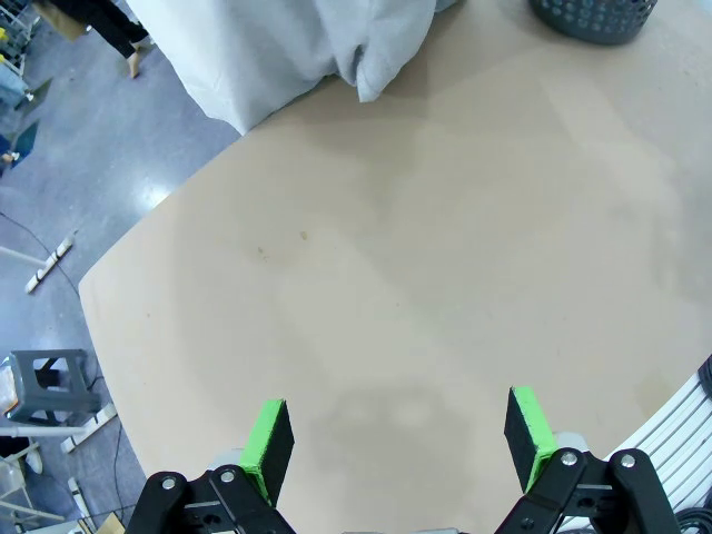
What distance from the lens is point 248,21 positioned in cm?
36.1

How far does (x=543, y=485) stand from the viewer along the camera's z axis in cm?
7.7

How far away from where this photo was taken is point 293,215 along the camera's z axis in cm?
47.9

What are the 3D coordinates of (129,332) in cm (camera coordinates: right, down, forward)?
(-32.0, 8.5, 50.5)

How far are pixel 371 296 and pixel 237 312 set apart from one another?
0.164 metres

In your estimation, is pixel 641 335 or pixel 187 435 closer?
pixel 641 335

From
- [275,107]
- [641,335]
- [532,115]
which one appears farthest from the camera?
[275,107]

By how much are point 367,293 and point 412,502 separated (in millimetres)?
235

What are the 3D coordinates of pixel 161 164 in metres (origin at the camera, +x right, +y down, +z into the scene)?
(-0.888, -0.497, 1.658)

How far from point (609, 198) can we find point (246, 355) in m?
0.461

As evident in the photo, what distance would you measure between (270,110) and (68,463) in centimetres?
207.4

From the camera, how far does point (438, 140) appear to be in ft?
1.493

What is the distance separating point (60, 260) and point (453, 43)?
6.916 ft

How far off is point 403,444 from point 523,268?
0.737 ft

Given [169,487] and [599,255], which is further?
[599,255]

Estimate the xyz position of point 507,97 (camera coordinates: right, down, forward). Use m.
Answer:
(0.191, -0.219, 0.447)

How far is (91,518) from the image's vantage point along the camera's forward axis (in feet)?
4.670

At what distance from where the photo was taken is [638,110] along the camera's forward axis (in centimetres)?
40.1

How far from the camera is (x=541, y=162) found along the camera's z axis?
0.420 m

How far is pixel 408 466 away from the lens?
0.387 metres

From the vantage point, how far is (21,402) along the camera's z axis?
3.660 feet

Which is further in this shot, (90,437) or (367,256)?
(90,437)

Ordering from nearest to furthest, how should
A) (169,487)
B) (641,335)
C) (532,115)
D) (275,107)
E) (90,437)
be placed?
(169,487) → (641,335) → (532,115) → (275,107) → (90,437)
